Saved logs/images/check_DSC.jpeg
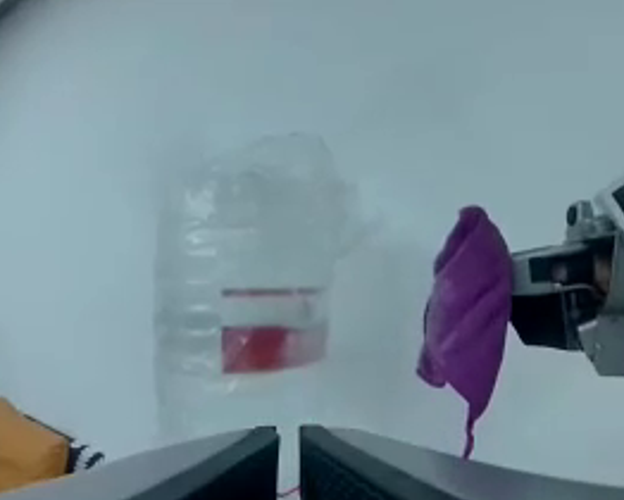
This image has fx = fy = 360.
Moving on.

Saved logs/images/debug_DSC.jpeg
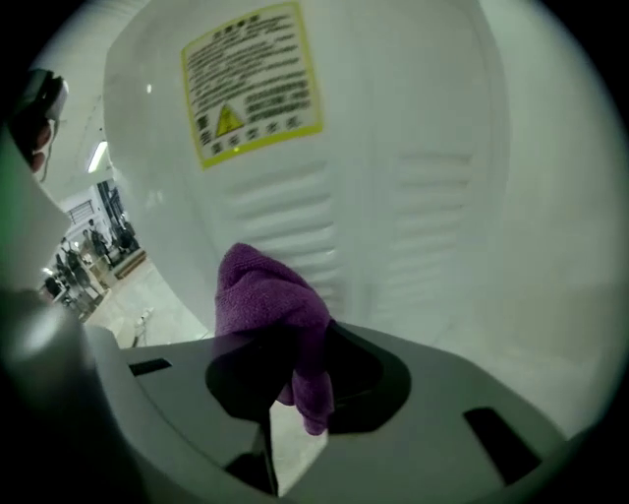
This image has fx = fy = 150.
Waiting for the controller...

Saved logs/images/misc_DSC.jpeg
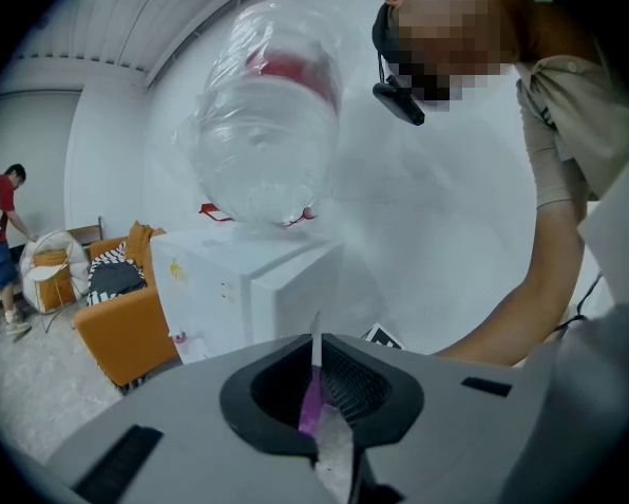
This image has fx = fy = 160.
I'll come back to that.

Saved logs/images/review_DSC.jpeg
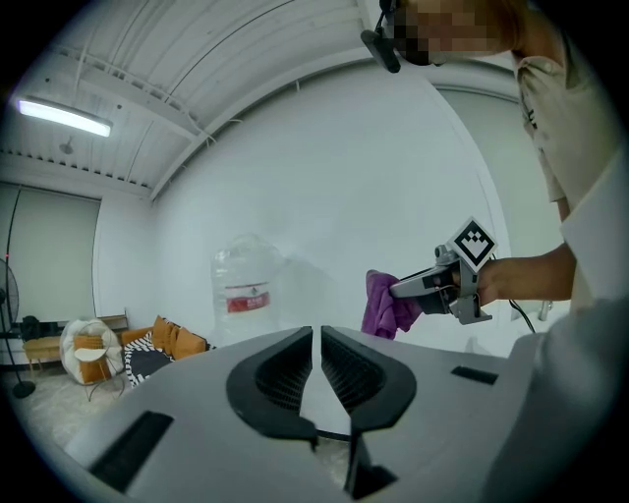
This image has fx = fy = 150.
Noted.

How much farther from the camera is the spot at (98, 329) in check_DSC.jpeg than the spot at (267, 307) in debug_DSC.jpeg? 33.4 inches.
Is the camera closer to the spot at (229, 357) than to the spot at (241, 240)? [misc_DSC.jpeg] Yes.
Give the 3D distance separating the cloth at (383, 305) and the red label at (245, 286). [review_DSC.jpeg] 19.2 inches.
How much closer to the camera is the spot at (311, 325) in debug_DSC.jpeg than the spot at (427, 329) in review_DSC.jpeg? 16.7 inches.
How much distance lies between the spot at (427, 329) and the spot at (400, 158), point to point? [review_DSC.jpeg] 32.6 inches.
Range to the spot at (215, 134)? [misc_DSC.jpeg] 6.0 inches.
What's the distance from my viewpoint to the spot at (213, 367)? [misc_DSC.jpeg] 2.3 inches.
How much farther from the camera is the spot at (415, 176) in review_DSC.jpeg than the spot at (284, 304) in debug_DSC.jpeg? 19.9 inches.
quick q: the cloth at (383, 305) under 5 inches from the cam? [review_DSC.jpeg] No.
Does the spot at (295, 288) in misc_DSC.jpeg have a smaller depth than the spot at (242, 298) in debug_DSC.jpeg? No.
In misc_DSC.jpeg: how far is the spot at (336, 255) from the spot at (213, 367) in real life 10.1 inches.
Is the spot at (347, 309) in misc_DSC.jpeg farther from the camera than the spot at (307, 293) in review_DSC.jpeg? No.
